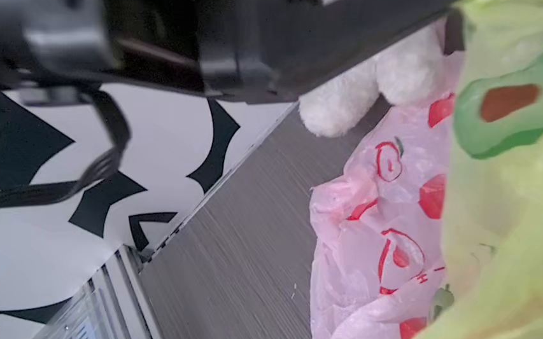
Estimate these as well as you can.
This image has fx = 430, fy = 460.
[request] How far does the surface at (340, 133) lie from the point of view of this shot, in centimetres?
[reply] 50.1 centimeters.
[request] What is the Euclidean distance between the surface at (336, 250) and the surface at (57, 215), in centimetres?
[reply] 41.1 centimeters.
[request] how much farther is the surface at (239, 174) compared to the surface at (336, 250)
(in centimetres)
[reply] 20.6 centimeters.
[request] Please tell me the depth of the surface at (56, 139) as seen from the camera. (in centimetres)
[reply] 59.0 centimeters.
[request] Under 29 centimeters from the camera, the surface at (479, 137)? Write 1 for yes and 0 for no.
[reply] 1
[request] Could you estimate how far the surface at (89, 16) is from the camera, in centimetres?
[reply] 8.1 centimeters.
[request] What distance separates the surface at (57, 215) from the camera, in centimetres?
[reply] 64.2 centimeters.
